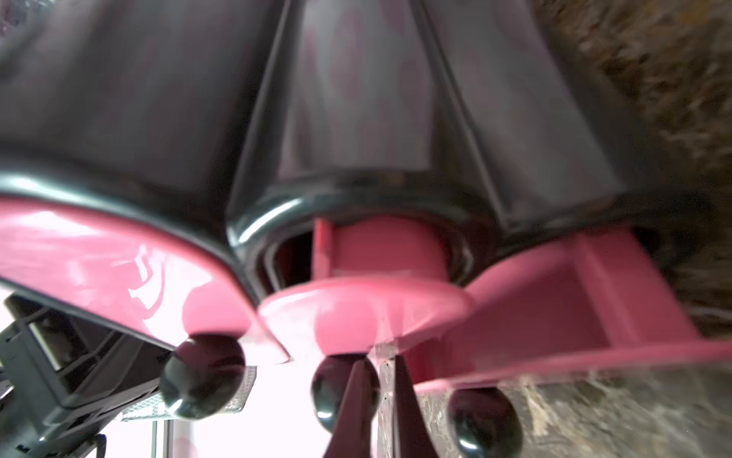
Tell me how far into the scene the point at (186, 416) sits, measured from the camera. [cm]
10.1 cm
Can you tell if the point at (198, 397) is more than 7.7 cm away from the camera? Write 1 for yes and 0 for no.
1
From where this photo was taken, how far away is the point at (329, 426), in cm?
9.6 cm
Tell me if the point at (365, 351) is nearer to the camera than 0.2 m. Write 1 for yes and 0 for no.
1
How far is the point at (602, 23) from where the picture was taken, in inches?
3.9 in
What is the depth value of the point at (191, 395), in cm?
9.8 cm
